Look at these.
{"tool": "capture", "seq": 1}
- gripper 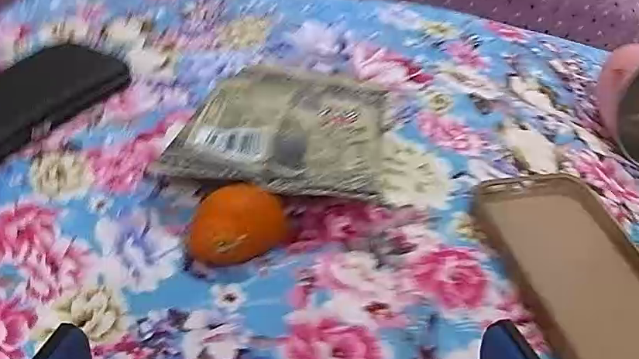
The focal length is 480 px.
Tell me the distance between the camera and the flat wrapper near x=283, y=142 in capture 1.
8.5 inches
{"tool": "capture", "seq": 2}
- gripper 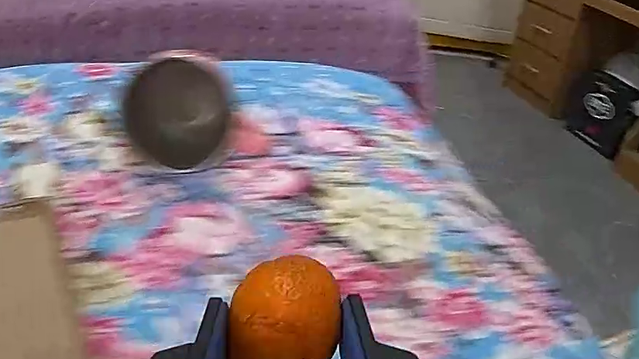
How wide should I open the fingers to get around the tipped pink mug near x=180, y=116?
2.9 inches
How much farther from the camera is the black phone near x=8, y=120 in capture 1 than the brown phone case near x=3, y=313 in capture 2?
1.4 inches
